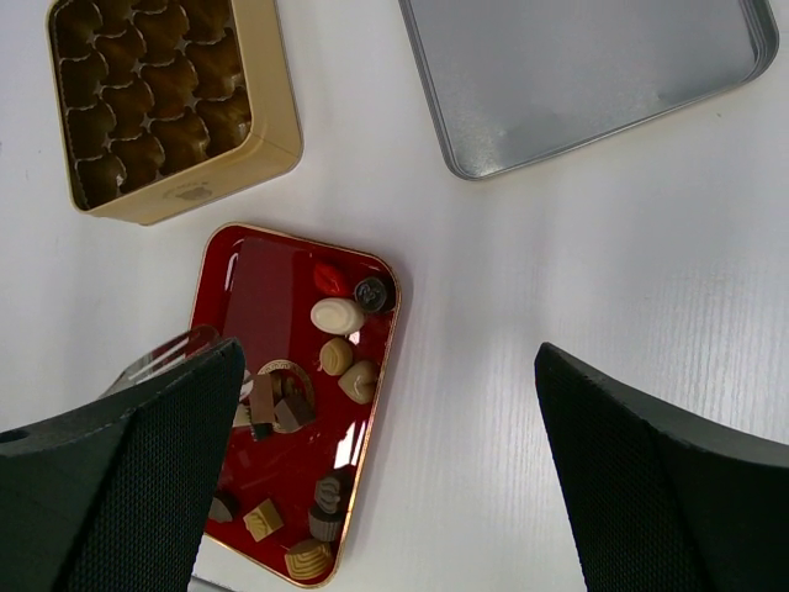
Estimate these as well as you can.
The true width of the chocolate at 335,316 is 25 millimeters.
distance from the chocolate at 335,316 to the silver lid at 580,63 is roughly 222 millimeters
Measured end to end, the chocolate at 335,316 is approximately 40 millimeters.
